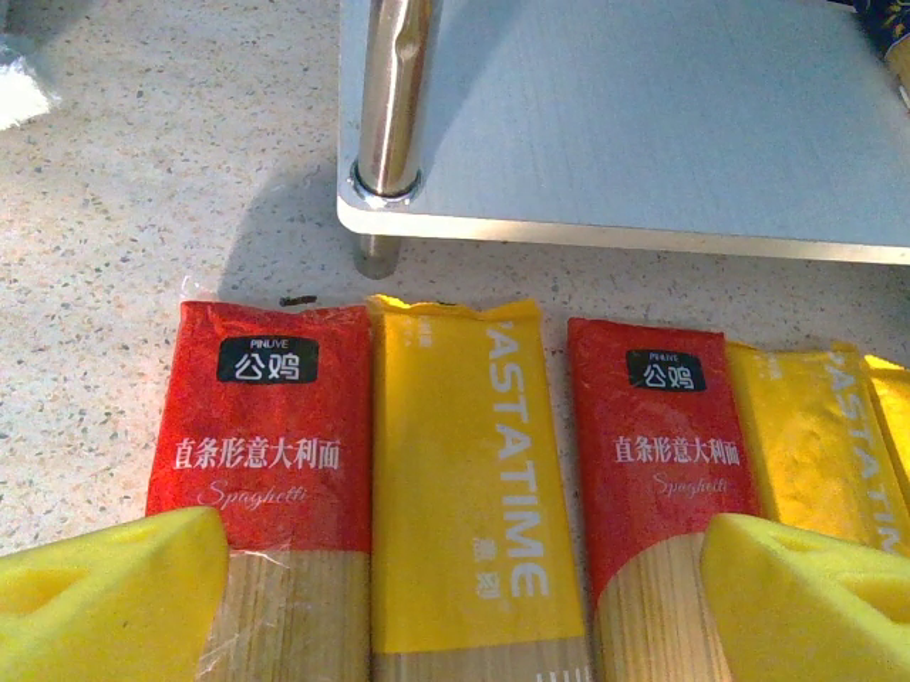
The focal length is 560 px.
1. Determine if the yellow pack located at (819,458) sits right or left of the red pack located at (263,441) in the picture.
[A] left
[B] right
[B] right
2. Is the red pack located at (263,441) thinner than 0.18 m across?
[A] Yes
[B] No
[A] Yes
